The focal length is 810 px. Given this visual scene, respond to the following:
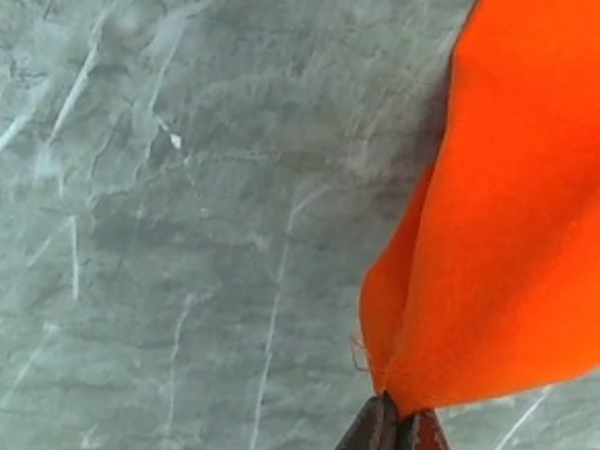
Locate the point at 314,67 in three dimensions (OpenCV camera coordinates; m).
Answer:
(0.004, -0.034, 0.185)

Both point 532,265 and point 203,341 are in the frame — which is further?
point 203,341

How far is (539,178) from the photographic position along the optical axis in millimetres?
192

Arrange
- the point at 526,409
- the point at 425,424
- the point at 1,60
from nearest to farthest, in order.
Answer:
1. the point at 425,424
2. the point at 1,60
3. the point at 526,409

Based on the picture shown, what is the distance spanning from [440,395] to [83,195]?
89 millimetres

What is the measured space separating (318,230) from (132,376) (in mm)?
58

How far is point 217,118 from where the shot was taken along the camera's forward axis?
18.5 cm

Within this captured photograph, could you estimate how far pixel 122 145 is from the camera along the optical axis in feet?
0.601

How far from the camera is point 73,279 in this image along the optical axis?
0.629 ft

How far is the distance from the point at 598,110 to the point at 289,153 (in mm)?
78

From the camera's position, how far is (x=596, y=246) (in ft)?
0.623

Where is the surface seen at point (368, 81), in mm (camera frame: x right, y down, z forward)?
(16, -32, 189)

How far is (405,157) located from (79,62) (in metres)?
0.074

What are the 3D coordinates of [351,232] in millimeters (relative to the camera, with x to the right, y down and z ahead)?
(13, 2, 202)

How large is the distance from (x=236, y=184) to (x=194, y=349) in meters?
0.044

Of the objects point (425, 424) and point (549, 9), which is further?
point (549, 9)

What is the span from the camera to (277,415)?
0.713 ft

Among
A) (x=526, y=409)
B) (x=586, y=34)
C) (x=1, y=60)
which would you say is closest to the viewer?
(x=1, y=60)

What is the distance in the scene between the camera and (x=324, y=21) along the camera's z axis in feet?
0.598

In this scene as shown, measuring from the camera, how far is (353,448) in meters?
0.113

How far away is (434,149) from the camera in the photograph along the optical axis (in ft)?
0.652

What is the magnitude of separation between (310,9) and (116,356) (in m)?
0.092

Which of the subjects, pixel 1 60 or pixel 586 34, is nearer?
pixel 1 60
